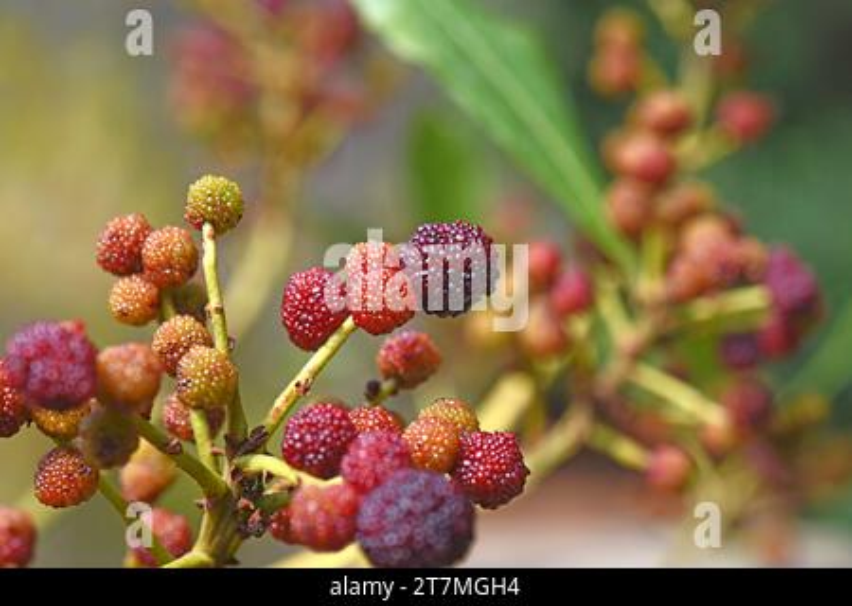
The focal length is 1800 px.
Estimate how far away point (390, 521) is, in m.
0.141
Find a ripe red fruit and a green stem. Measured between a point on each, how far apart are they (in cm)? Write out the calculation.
Ripe red fruit: pixel (415, 521), depth ≈ 14.1 cm
Green stem: pixel (307, 375), depth ≈ 15.6 cm
Gap across the image ≈ 1.4 cm
Depth gap = 15.6 - 14.1 = 1.5 cm
Total distance = √(gap across the image² + depth gap²) = √(1.4² + 1.5²) = 2.1 cm
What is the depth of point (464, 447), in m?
0.155
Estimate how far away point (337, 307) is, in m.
0.159
